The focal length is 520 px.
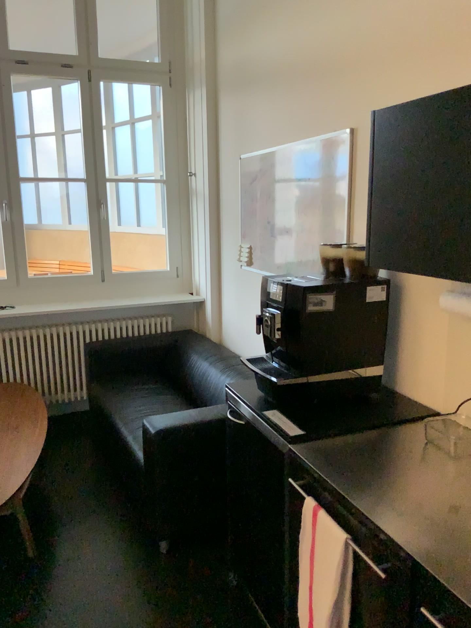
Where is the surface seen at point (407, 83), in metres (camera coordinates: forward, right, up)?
(1.82, 0.60, 0.78)

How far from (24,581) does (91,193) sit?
8.93ft

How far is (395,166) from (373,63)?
2.62ft

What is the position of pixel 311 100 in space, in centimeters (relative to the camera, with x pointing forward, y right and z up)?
(242, 36, 96)

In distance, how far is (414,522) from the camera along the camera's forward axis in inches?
47.3

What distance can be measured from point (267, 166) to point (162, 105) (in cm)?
177

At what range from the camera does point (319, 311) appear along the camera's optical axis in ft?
5.89

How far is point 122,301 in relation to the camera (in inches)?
158

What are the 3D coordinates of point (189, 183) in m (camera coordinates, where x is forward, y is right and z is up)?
(4.10, -0.36, 0.97)

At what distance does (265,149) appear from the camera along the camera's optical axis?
291cm

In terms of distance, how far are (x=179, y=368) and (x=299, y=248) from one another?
151cm

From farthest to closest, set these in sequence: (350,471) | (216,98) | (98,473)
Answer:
(216,98), (98,473), (350,471)

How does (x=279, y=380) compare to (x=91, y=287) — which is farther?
(x=91, y=287)

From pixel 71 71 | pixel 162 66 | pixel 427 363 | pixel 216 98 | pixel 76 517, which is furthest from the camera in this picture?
pixel 162 66

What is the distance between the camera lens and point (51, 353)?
156 inches

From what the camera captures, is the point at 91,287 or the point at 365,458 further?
the point at 91,287

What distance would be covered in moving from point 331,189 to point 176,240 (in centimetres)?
222

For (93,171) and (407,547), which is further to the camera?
(93,171)

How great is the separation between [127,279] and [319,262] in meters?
2.25

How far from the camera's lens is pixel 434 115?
1.25 metres

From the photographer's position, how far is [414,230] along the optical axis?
135 cm

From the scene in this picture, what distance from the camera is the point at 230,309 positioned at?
11.7 feet

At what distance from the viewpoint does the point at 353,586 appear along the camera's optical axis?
50.6 inches
